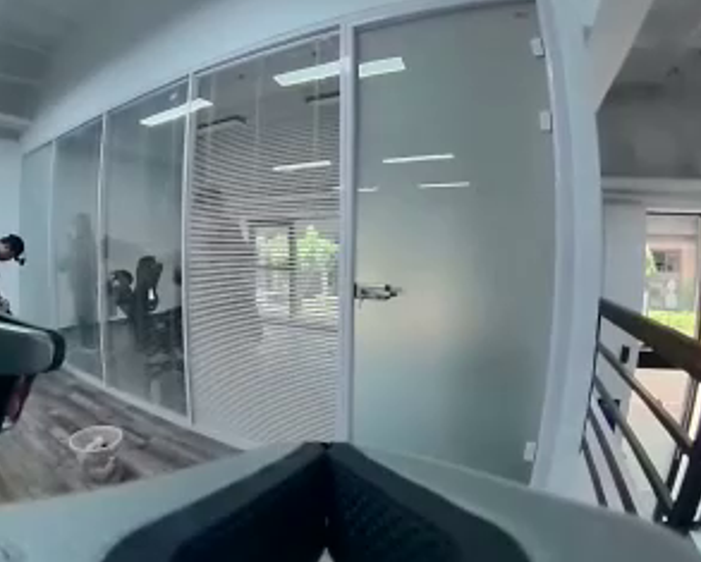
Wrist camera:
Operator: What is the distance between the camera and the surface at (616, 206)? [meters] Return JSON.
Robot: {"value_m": 3.710}
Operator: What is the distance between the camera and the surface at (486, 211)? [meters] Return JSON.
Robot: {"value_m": 1.404}
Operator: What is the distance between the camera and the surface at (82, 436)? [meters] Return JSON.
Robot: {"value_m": 1.510}
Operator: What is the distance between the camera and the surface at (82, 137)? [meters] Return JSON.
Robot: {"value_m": 2.512}
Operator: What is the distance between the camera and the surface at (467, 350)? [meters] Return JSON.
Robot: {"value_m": 1.480}
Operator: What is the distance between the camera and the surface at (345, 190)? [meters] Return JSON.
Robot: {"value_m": 1.605}
